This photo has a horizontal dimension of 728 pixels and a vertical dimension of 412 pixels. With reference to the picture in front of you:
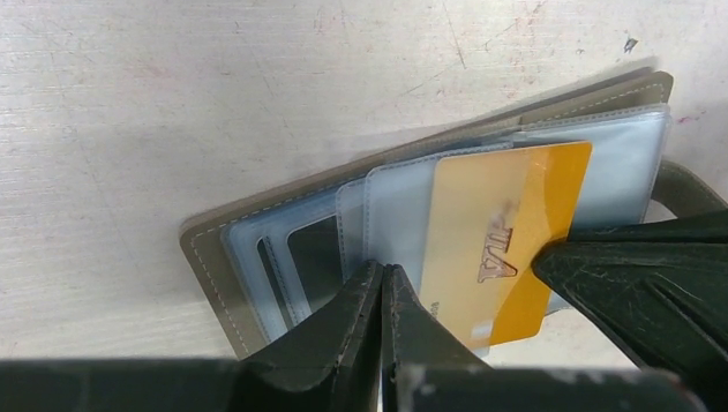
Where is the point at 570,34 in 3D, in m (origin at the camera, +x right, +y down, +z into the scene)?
(0.061, -0.050, 0.142)

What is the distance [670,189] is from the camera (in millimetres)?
194

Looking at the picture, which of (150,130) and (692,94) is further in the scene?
(692,94)

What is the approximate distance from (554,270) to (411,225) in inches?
2.21

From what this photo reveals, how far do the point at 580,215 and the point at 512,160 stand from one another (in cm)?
4.1

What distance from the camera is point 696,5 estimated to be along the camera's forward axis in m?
0.154

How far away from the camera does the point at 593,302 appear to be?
0.547ft

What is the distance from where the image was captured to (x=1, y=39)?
0.316 ft

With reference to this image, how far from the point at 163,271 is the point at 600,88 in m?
0.145

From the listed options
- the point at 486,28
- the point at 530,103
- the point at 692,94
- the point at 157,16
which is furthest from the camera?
the point at 692,94

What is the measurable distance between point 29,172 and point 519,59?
0.125 metres

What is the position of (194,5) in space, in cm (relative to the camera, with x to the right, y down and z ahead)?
(-3.4, -4.1, 10.4)

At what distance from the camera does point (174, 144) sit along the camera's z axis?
0.119 m

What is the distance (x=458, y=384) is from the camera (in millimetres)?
31

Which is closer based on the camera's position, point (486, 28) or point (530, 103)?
point (486, 28)

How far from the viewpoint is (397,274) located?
12.9 centimetres

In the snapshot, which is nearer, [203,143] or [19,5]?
[19,5]

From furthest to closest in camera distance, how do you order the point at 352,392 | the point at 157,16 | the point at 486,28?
the point at 486,28 > the point at 157,16 > the point at 352,392

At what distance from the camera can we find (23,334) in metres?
0.132

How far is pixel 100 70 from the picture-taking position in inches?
4.14

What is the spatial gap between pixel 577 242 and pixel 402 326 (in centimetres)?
10.0

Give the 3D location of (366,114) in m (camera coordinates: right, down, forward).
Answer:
(0.001, -0.024, 0.133)

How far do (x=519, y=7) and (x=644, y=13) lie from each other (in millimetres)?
48
